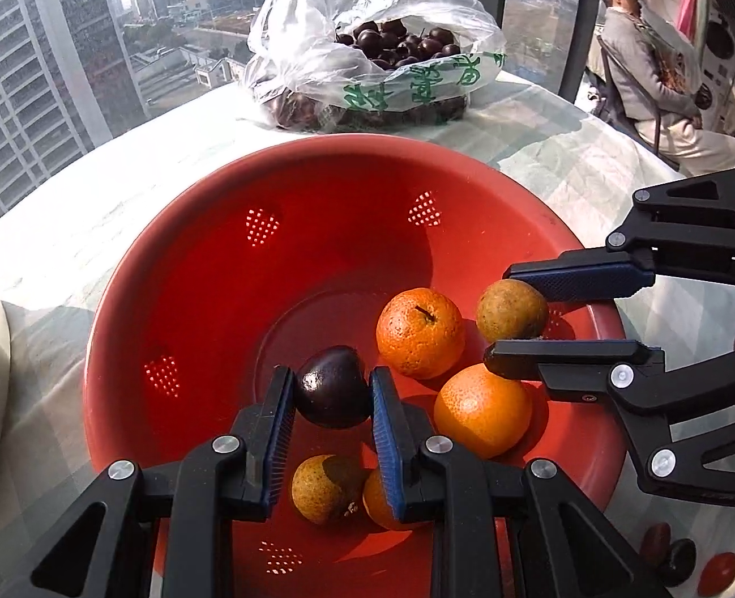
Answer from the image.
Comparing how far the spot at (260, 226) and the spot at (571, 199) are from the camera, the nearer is the spot at (260, 226).
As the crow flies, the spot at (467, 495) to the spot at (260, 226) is 0.137m.
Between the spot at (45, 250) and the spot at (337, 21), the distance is 0.376m.
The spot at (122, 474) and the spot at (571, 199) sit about 0.297m from each other.
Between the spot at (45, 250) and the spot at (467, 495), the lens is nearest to the spot at (467, 495).
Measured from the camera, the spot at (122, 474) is 0.058m away.
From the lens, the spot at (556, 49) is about 1.213m away.
